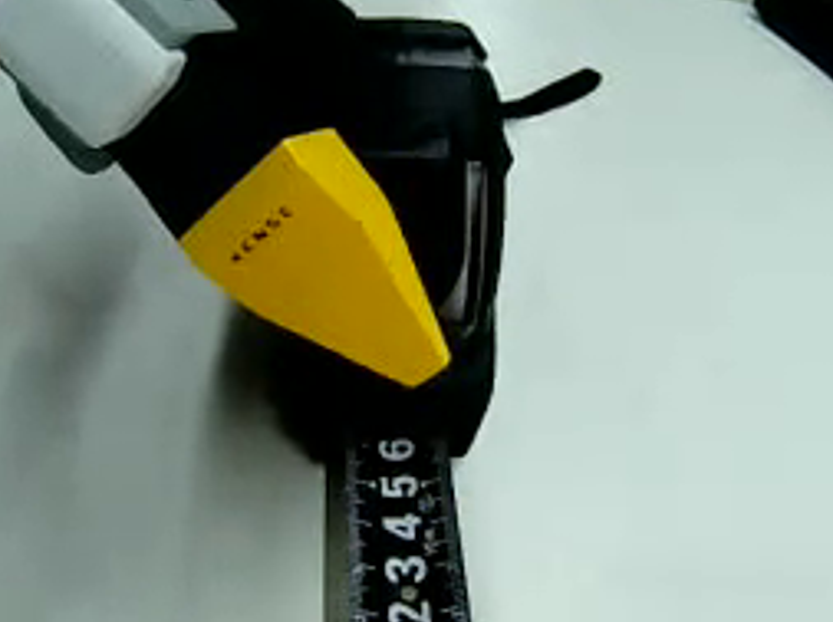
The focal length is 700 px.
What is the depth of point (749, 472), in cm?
17.6
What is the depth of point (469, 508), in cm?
16.4
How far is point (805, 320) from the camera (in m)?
0.222
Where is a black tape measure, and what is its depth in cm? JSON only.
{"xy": [409, 620], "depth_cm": 11.5}
